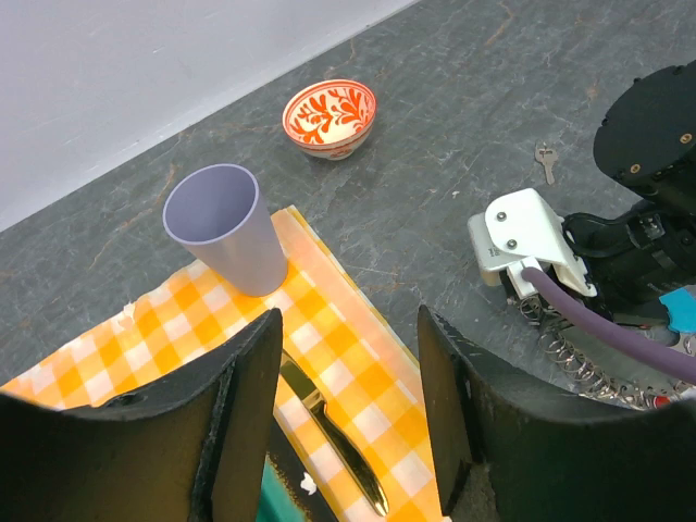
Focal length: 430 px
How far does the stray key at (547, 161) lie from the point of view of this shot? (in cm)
About 48.6 cm.

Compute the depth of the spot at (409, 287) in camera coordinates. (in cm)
About 43.6 cm.

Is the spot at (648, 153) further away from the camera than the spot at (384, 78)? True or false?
False.

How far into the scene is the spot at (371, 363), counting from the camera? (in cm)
About 39.7 cm.

